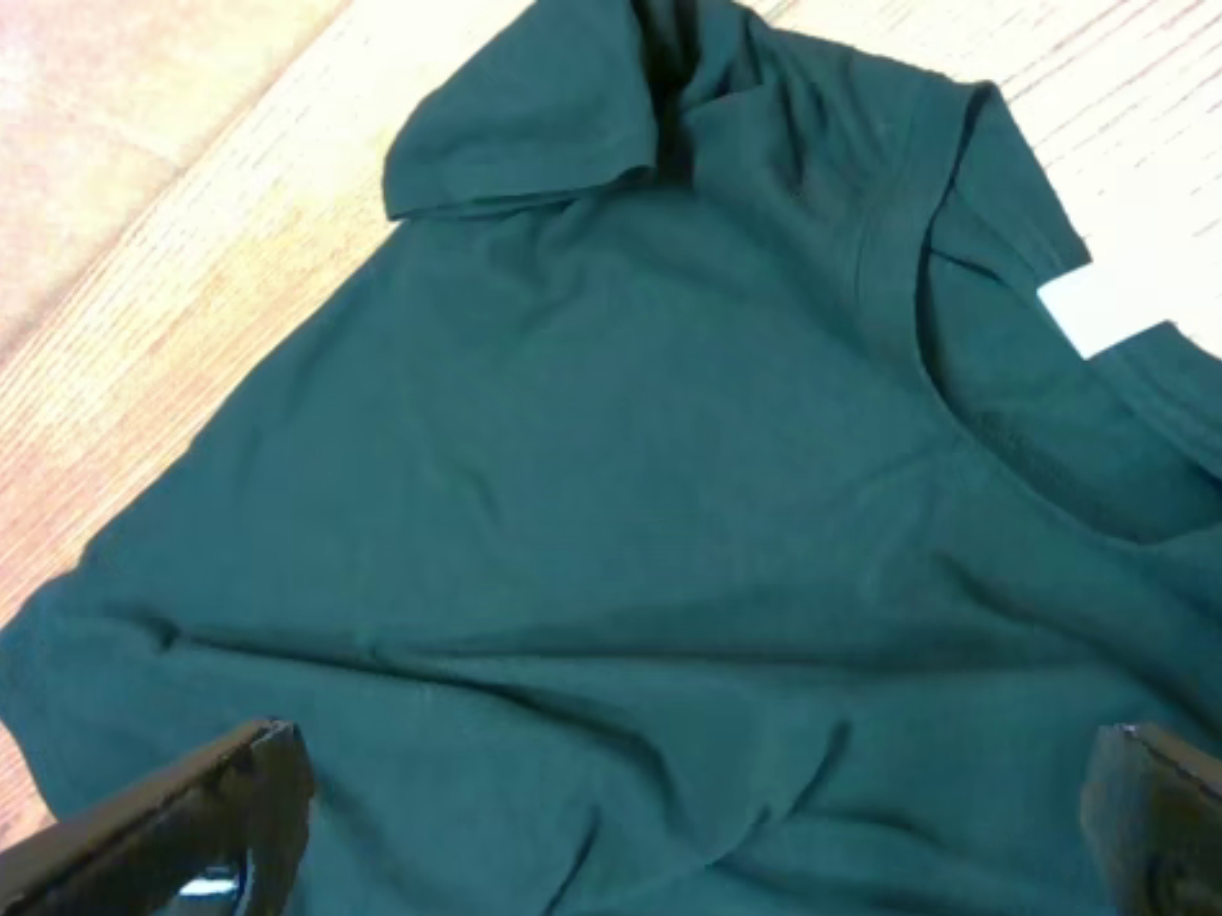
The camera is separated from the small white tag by two hundred eighty-three millimetres.
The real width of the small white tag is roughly thirty-four millimetres.
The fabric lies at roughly three hundred twenty-nine millimetres from the camera.
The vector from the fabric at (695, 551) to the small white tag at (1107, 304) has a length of one hundred seventy-two millimetres.
